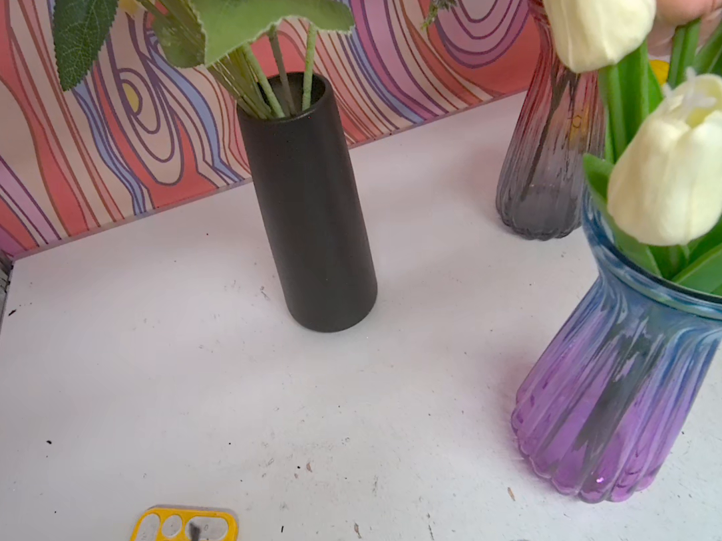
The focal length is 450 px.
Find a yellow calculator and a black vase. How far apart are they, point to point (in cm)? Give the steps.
Yellow calculator: at (163, 527), depth ≈ 35.9 cm
Black vase: at (301, 164), depth ≈ 32.2 cm
Difference across the image ≈ 28.6 cm
Depth difference = 35.9 - 32.2 = 3.7 cm
Total distance = sqrt(difference across the image^2 + depth difference^2) = sqrt(28.6^2 + 3.7^2) = 28.8 cm
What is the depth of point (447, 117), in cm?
65.4
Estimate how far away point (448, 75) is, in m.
0.654
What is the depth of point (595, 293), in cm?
24.2
